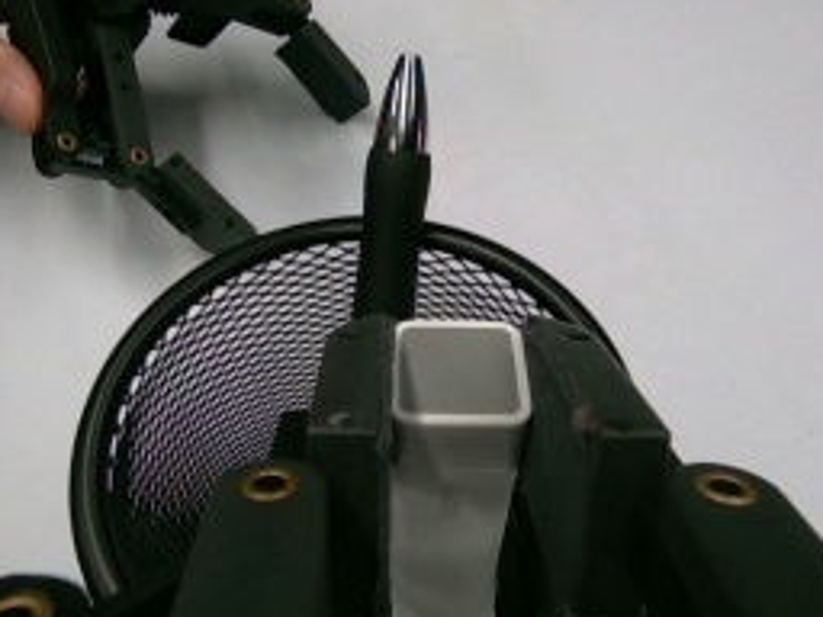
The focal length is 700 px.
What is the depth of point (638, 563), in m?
0.07
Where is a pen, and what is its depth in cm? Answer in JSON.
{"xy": [397, 162], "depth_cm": 12.0}
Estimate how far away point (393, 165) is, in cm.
12.1
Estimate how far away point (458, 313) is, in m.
0.14
